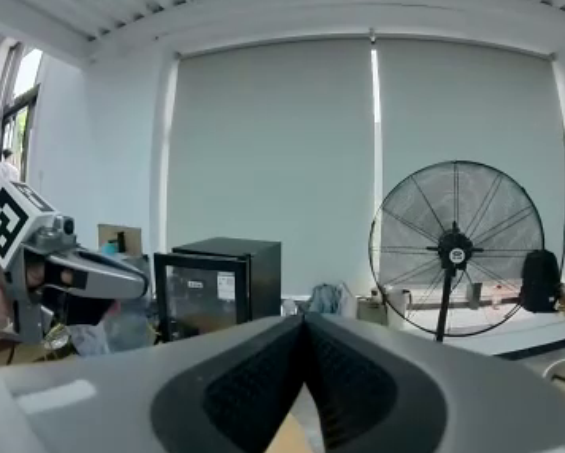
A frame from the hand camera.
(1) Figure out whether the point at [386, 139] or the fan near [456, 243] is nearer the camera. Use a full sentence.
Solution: In the comparison between the fan near [456, 243] and the point at [386, 139], the closer to the camera is the fan near [456, 243].
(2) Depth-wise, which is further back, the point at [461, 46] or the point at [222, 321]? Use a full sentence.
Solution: Of the two, the point at [461, 46] and the point at [222, 321], the farther is the point at [461, 46].
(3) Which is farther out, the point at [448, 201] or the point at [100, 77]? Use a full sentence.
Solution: Comparing the point at [448, 201] with the point at [100, 77], the object at greater depth is the point at [100, 77].
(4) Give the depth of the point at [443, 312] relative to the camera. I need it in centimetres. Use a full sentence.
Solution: The camera sees the point at [443, 312] at a depth of 103.3 centimeters.
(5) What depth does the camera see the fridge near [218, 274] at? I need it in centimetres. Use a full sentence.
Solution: The z-distance from the camera to the fridge near [218, 274] is 86.8 centimeters.
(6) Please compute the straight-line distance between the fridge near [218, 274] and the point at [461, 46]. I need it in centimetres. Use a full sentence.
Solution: The estimated distance from the point at [461, 46] to the fridge near [218, 274] is 230.8 centimeters.
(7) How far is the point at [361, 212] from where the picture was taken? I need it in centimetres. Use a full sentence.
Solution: In this image, the depth of the point at [361, 212] is roughly 167.7 centimeters.
